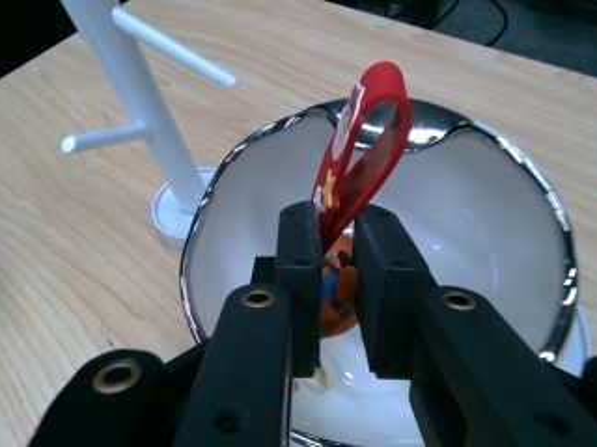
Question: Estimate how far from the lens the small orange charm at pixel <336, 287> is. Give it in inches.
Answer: 3.8in

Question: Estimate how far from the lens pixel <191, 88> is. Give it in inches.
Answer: 14.1in

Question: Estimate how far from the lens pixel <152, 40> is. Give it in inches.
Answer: 6.4in

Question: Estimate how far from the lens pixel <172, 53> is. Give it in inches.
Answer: 6.5in

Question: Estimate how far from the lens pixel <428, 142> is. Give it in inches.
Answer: 4.9in

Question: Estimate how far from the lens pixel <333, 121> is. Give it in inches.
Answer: 5.3in

